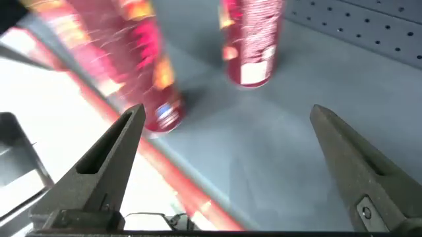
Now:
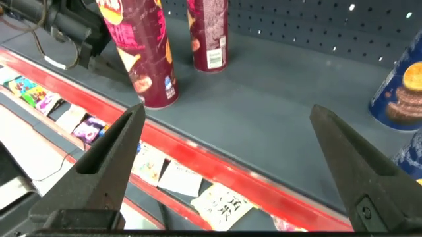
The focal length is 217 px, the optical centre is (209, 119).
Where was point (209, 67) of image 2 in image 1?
[244, 82]
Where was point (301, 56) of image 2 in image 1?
[380, 76]
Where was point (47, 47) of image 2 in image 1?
hidden
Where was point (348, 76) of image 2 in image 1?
out of view
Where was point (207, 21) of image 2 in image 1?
[250, 28]
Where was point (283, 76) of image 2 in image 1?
[348, 108]
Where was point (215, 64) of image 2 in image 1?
[254, 79]
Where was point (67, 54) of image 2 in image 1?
hidden
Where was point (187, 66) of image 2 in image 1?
[215, 74]
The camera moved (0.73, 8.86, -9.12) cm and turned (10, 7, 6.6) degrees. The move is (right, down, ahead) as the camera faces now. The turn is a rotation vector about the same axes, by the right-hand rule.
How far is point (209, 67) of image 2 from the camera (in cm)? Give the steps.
In image 1: (244, 82)
Lens distortion: small
Without the rotation = (244, 82) rotated by (-10, -7, -6.6) degrees = (215, 118)
Disparity in y = 118 - 67 = 51 px
Pixels from centre = 118 - 119 = -1 px
Depth = (focal length · move down - pixels from centre · move ahead) / disparity = (217 · 8.86 - (-1) · (-9.12)) / 51 = (1922.62 - 9.12) / 51 = 1913.5 / 51 = 37.5 cm
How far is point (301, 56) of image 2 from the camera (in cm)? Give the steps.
In image 1: (380, 76)
Lens distortion: small
Without the rotation = (380, 76) rotated by (-10, -7, -6.6) degrees = (334, 100)
Disparity in y = 100 - 56 = 44 px
Pixels from centre = 100 - 119 = -19 px
Depth = (focal length · move down - pixels from centre · move ahead) / disparity = (217 · 8.86 - (-19) · (-9.12)) / 44 = (1922.62 - 173.28) / 44 = 1749.34 / 44 = 39.8 cm
